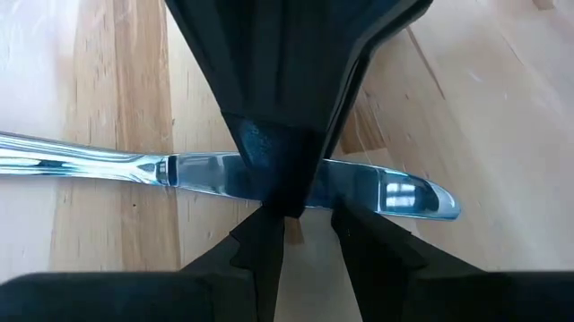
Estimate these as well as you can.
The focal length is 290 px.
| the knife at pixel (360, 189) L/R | right |
